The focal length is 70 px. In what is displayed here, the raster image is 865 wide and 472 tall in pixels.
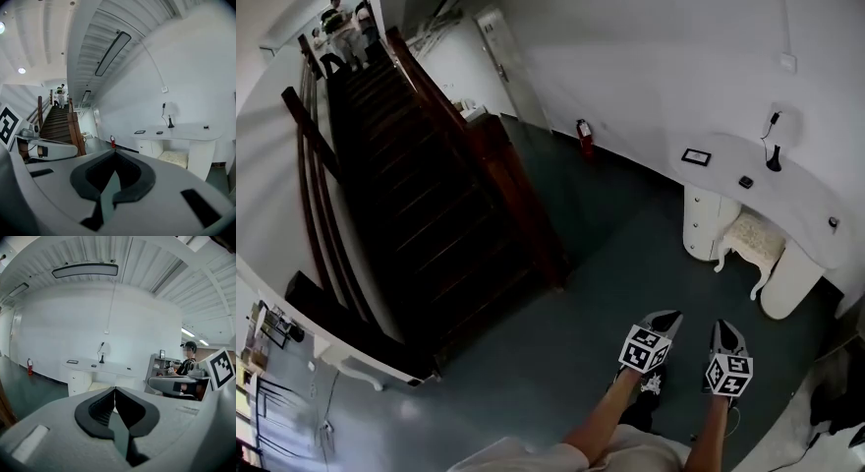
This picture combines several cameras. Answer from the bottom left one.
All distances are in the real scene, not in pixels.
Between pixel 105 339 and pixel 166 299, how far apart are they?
1938 millimetres

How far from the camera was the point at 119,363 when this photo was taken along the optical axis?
4.570 ft

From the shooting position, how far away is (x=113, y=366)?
44.31 inches

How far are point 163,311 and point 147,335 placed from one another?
0.829 metres

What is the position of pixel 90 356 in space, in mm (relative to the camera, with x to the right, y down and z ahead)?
(-546, 42, 1330)

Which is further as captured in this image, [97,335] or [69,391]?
[97,335]

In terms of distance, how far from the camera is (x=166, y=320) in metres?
1.406

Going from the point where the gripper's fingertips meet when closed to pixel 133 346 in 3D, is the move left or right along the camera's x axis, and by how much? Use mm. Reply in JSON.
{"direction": "right", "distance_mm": 307}

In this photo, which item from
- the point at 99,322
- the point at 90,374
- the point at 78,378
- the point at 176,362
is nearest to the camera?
the point at 78,378

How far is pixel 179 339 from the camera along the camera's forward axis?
4.890 feet

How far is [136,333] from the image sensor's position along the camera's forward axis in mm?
1364

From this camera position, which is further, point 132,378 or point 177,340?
point 177,340

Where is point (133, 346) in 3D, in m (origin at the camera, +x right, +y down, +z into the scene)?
(0.322, -0.154, 1.385)

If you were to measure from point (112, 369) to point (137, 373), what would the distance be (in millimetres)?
754

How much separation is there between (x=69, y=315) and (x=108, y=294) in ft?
3.181

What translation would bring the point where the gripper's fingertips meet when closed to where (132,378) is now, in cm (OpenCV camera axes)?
(18.8, 28.1, 80.8)

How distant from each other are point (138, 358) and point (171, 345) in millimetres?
943

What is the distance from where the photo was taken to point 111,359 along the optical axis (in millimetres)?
1373

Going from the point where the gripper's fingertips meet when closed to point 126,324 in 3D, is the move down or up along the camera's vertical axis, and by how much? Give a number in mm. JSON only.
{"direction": "up", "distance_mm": 640}

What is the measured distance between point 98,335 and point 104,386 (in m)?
0.943

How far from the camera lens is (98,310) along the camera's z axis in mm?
1249

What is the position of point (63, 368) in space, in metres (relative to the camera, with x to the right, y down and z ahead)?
(-1.219, 0.341, 1.301)

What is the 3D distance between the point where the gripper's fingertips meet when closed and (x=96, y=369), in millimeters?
814

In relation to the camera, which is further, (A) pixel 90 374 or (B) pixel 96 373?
(B) pixel 96 373

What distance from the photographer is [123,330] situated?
133.5 centimetres

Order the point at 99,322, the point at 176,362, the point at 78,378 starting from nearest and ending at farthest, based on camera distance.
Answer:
the point at 78,378 < the point at 99,322 < the point at 176,362

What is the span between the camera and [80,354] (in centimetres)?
130.8
